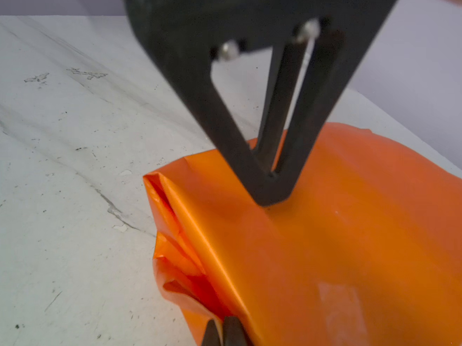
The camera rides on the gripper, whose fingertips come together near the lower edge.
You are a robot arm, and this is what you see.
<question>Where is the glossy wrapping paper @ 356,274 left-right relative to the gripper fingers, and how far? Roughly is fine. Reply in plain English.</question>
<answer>The horizontal offset in the image from the tool tip to the glossy wrapping paper @ 356,274 is 6 cm right.</answer>
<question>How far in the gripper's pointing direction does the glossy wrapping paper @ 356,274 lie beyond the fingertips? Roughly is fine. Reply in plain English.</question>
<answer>Depth-wise, along the approach, the glossy wrapping paper @ 356,274 lies in front of the fingers by 2 cm.</answer>
